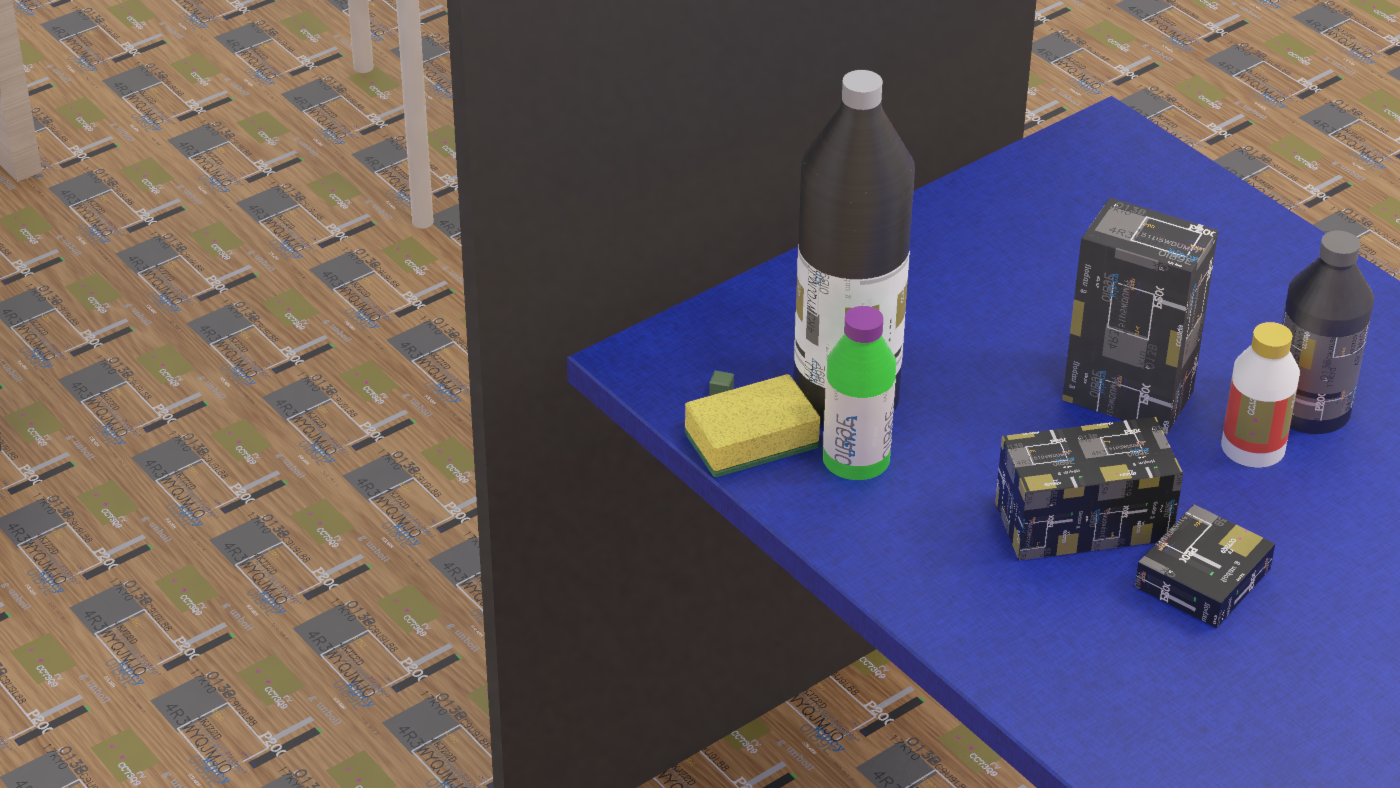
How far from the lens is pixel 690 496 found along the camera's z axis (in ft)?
9.253

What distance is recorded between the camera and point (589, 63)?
2408 millimetres

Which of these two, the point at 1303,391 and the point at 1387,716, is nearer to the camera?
the point at 1387,716

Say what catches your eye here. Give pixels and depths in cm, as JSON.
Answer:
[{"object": "box", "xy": [1087, 488], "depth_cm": 217.8}]

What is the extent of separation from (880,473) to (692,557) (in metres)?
0.614

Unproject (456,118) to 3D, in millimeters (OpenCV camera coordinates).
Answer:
(-201, -228, 2366)

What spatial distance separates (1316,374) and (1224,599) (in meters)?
0.245

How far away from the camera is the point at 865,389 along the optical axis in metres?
2.224

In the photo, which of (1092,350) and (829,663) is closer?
(1092,350)

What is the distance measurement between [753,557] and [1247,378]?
2.649ft

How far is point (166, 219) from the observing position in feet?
12.426

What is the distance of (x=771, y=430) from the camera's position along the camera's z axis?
228.0 centimetres

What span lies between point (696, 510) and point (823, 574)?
2.111ft

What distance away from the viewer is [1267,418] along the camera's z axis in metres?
2.266

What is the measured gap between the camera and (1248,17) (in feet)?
13.707

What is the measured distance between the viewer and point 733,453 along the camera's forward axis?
227.6cm

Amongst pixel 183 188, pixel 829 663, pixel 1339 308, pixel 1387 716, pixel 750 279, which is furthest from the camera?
pixel 183 188

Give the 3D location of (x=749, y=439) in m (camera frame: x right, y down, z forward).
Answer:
(0.039, 0.036, 2.274)
